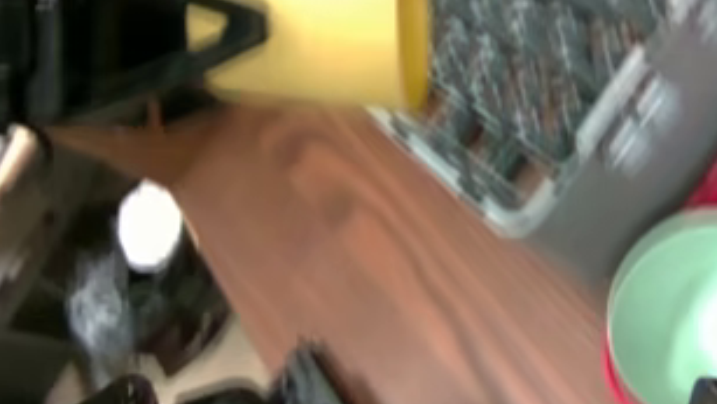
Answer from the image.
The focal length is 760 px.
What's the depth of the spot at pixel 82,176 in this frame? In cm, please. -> 232.3 centimeters.
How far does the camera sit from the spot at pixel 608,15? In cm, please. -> 55.6 centimeters.
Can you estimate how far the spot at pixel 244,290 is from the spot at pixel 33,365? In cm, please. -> 209.4 centimeters.
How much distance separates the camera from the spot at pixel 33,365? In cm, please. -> 263.6 centimeters.
